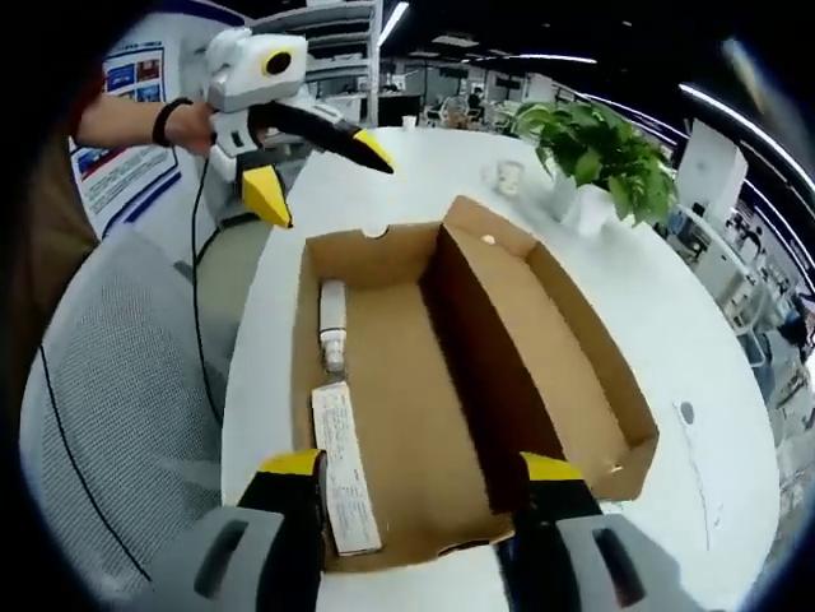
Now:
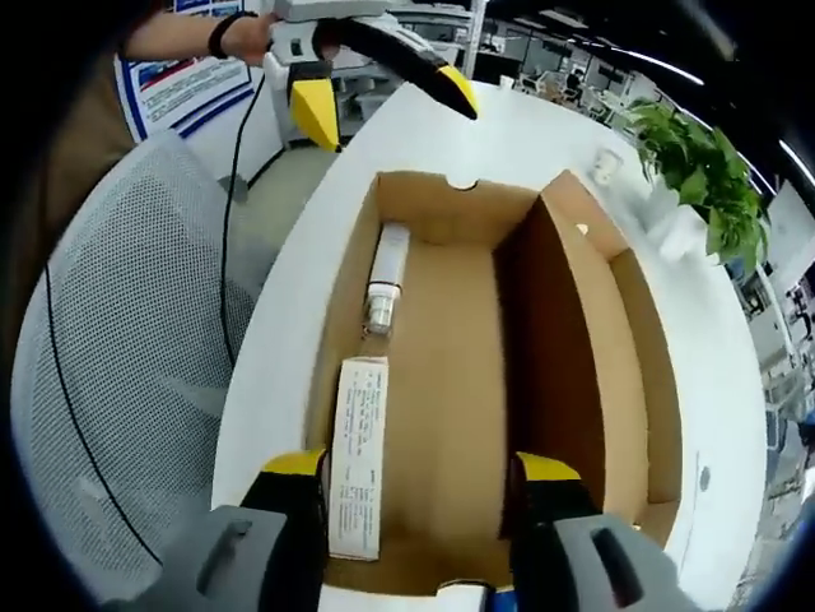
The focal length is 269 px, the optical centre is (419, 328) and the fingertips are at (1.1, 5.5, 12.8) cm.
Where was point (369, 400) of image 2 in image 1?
[339, 417]
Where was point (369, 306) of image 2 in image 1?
[324, 350]
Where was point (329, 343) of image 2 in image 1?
[298, 389]
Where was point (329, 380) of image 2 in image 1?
[304, 416]
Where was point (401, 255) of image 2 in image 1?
[341, 304]
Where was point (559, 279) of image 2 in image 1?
[473, 292]
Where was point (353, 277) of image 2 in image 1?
[305, 327]
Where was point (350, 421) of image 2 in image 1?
[328, 436]
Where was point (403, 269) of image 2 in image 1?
[345, 315]
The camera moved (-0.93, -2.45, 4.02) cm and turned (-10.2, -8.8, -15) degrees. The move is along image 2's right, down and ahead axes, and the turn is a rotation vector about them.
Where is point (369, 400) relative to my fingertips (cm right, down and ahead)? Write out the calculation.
Match in image 1: (339, 417)
Lens distortion: small
Without the rotation = (339, 417) rotated by (10.2, 8.8, 15) degrees = (371, 348)
Parallax in y = 348 − 400 = -52 px
Pixels from centre = 348 − 328 = 20 px
Depth = (focal length × move down − pixels from centre × move ahead) ÷ parallax = (269 × (-2.45) − 20 × 4.02) ÷ (-52) = (-659.05 − 80.4) ÷ (-52) = -739.45 ÷ (-52) = 14.2 cm
Right of the camera ≈ -2.7 cm
Down from the camera ≈ 4.0 cm
From the fingertips = (right, down, depth) − fingertips = (-2.7, 4.0, 14.2) − (1.1, 5.5, 12.8) = (-3.8, -1.5, 1.4) cm
Between the fingers? maybe
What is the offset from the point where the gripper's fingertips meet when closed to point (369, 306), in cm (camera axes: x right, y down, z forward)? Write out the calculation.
Match in image 1: (324, 350)
Lens distortion: small
Without the rotation = (324, 350) rotated by (10.2, 8.8, 15) degrees = (371, 283)
Parallax in y = 283 − 306 = -23 px
Pixels from centre = 283 − 328 = -45 px
Depth = (focal length × move down − pixels from centre × move ahead) ÷ parallax = (269 × (-2.45) − (-45) × 4.02) ÷ (-23) = (-659.05 − (-180.9)) ÷ (-23) = -478.15 ÷ (-23) = 20.8 cm
Right of the camera = (x − centre x) × depth ÷ focal length = (369 − 419) × 20.8 ÷ 269 = -3.9 cm
Down from the camera = (y − centre y) × depth ÷ focal length = (306 − 328) × 20.8 ÷ 269 = -1.7 cm
From the fingertips = (right, down, depth) − fingertips = (-3.9, -1.7, 20.8) − (1.1, 5.5, 12.8) = (-5.0, -7.2, 8.0) cm
Between the fingers? no
